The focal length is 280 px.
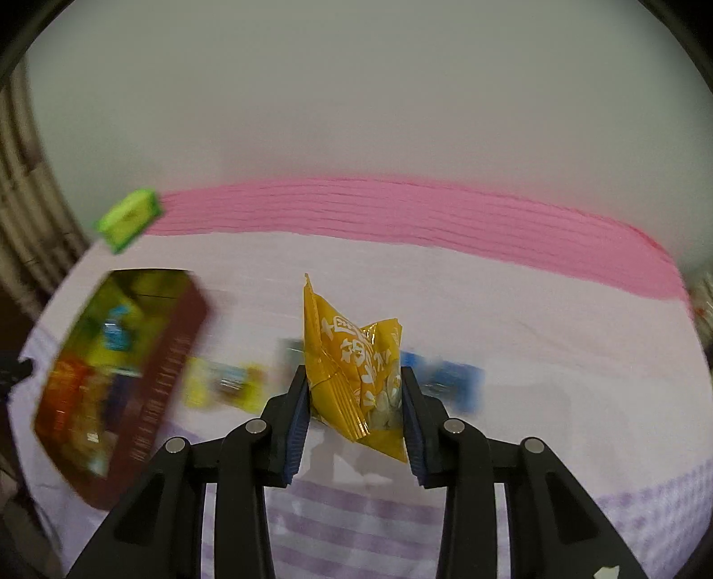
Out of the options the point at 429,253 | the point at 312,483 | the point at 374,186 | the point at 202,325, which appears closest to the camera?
the point at 312,483

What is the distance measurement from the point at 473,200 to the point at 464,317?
0.187m

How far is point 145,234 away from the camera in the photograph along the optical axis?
0.374 meters

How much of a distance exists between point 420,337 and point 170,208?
1.562 feet

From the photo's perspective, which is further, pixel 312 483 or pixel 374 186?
pixel 374 186

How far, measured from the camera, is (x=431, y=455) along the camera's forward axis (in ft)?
0.224

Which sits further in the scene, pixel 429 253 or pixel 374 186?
pixel 374 186

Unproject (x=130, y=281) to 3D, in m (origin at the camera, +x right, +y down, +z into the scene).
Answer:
(-0.268, -0.013, 0.249)

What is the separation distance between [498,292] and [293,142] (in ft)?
1.149

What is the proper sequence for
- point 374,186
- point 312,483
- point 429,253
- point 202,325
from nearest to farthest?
point 312,483 → point 202,325 → point 429,253 → point 374,186

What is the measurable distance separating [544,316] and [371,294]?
0.581 ft

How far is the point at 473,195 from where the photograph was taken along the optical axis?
33.9 centimetres

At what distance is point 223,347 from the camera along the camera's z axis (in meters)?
0.215

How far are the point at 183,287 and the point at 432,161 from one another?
1.133 ft

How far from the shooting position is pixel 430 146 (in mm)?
337

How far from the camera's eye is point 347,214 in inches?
12.80

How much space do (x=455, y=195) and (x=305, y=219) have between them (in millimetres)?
198

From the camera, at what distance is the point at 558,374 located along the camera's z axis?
0.190 metres

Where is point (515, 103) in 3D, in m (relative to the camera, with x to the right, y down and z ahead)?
(0.203, -0.242, 0.251)

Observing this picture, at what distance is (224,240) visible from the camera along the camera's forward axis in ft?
1.017

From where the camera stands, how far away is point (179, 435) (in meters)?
0.161

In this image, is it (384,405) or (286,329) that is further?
(286,329)

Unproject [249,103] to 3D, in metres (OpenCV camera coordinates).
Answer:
(-0.162, -0.288, 0.330)
